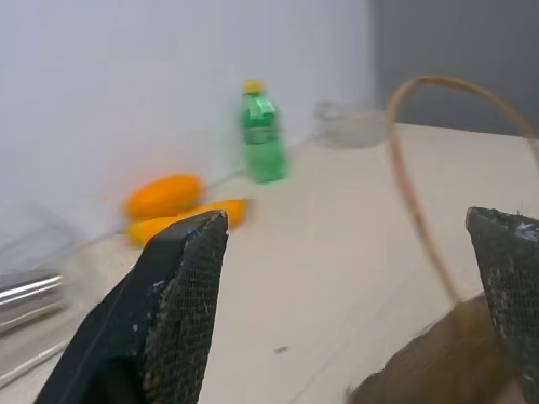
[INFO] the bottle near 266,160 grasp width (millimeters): 54
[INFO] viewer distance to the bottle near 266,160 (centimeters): 68.4
